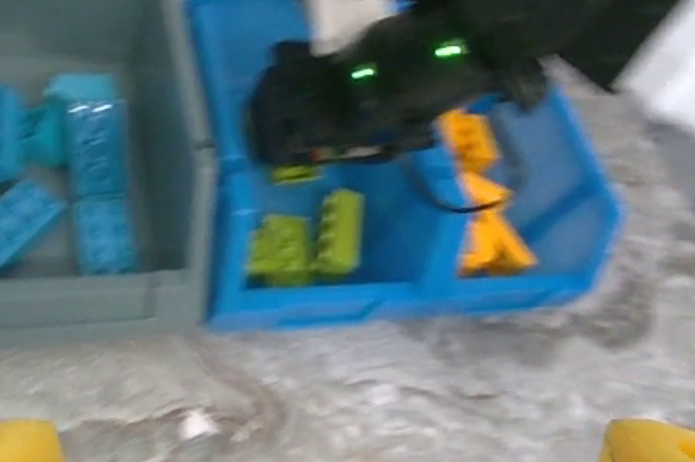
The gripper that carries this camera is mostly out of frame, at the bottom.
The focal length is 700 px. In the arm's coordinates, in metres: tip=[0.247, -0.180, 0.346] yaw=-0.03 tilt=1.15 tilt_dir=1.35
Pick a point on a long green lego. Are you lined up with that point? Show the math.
Long green lego: at (340, 223)
Going straight down, the gripper lands: below the picture
Gap right in the picture ~ 0.130 m
Gap up in the picture ~ 0.269 m
Picture right, in the arm's axes = (cos(yaw), sin(yaw)) = (cos(-0.03), sin(-0.03)) = (1.000, -0.030)
Picture up, in the arm's axes = (-sin(yaw), cos(yaw)) = (0.030, 1.000)
Move = gap right * picture right + gap up * picture up = 0.130 * (1.000, -0.030) + 0.269 * (0.030, 1.000) = (0.138, 0.265) m
Goal = tip + move = (0.247, -0.180) + (0.138, 0.265) = (0.385, 0.085) m
Distance to move = sqrt(0.138**2 + 0.265**2) = 0.299 m
Lined up (within 0.02 m)? 0.299 >= 0.02, so no
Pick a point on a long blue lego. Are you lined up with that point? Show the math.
Long blue lego: at (103, 235)
Going straight down, the gripper lands: below the picture
Gap right in the picture ~ -0.029 m
Gap up in the picture ~ 0.222 m
Picture right, in the arm's axes = (cos(yaw), sin(yaw)) = (cos(-0.03), sin(-0.03)) = (1.000, -0.030)
Picture up, in the arm's axes = (-sin(yaw), cos(yaw)) = (0.030, 1.000)
Move = gap right * picture right + gap up * picture up = -0.029 * (1.000, -0.030) + 0.222 * (0.030, 1.000) = (-0.022, 0.223) m
Goal = tip + move = (0.247, -0.180) + (-0.022, 0.223) = (0.225, 0.043) m
Distance to move = sqrt((-0.022)**2 + 0.223**2) = 0.224 m
Lined up (within 0.02 m)? 0.224 >= 0.02, so no
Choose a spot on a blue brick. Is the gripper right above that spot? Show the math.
Blue brick: at (16, 221)
Going straight down, the gripper lands: below the picture
Gap right in the picture ~ -0.081 m
Gap up in the picture ~ 0.220 m
Picture right, in the arm's axes = (cos(yaw), sin(yaw)) = (cos(-0.03), sin(-0.03)) = (1.000, -0.030)
Picture up, in the arm's axes = (-sin(yaw), cos(yaw)) = (0.030, 1.000)
Move = gap right * picture right + gap up * picture up = -0.081 * (1.000, -0.030) + 0.220 * (0.030, 1.000) = (-0.074, 0.222) m
Goal = tip + move = (0.247, -0.180) + (-0.074, 0.222) = (0.173, 0.042) m
Distance to move = sqrt((-0.074)**2 + 0.222**2) = 0.234 m
Lined up (within 0.02 m)? 0.234 >= 0.02, so no
